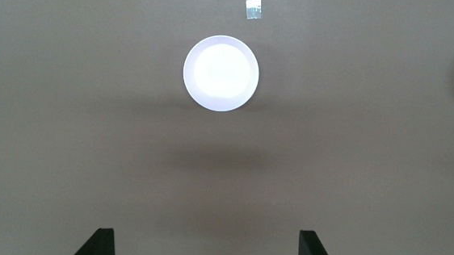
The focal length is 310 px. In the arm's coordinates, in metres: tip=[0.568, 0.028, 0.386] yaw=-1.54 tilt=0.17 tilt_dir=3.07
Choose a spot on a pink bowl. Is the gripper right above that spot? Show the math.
Pink bowl: pixel (220, 73)
Spot straight below the gripper: (225, 95)
Gap right in the image ≈ -0.008 m
Gap up in the image ≈ 0.037 m
Image right, in the arm's axes = (cos(yaw), sin(yaw)) = (cos(-1.54), sin(-1.54)) = (0.031, -1.000)
Image up, in the arm's axes = (-sin(yaw), cos(yaw)) = (1.000, 0.031)
Move = gap right × image right + gap up × image up = -0.008 × (0.031, -1.000) + 0.037 × (1.000, 0.031) = (0.037, 0.009) m
New position = tip + move = (0.568, 0.028) + (0.037, 0.009) = (0.605, 0.037) m
Distance to move = √(0.037² + 0.009²) = 0.038 m
Lined up (within 0.02 m)? 0.038 ≥ 0.02, so no
